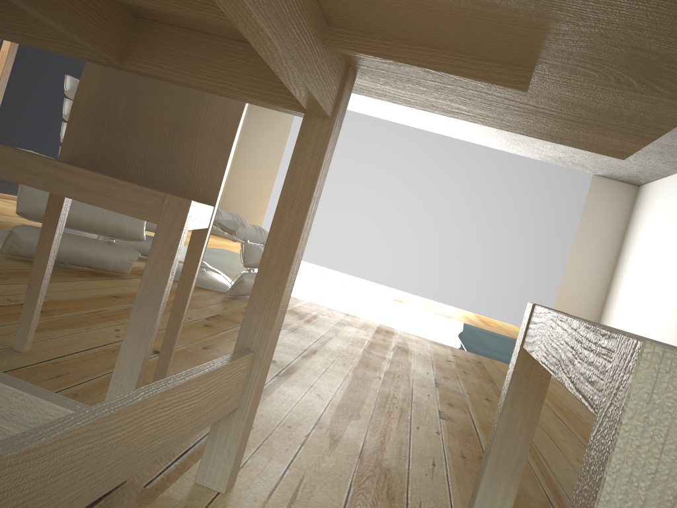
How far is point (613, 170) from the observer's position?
803 centimetres

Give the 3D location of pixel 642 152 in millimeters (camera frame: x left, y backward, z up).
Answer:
(-3543, -6819, 976)

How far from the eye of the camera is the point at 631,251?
8.01 m

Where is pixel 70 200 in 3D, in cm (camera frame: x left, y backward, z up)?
(60, -132, 8)

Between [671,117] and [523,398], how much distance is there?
0.42 meters

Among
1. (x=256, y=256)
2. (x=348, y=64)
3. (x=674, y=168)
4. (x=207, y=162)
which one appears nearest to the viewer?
(x=348, y=64)

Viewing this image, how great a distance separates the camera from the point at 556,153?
7.99m

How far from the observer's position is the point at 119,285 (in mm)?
2485

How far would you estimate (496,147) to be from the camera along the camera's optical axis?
8.71 meters

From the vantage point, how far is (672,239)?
6810 mm

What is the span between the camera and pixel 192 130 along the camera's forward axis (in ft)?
4.20

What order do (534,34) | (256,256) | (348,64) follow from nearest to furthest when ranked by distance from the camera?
(534,34) < (348,64) < (256,256)

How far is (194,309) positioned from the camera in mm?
2430

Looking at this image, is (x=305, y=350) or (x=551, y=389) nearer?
(x=305, y=350)

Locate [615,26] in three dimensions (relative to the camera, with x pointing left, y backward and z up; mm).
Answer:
(-270, -570, 204)

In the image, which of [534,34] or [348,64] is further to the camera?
[348,64]

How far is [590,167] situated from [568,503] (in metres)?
7.63

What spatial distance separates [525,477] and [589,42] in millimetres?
1226

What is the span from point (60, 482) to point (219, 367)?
32 centimetres

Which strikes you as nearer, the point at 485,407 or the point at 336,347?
the point at 485,407

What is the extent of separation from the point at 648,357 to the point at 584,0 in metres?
0.38

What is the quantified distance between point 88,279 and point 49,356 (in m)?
1.13

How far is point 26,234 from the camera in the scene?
7.67 ft
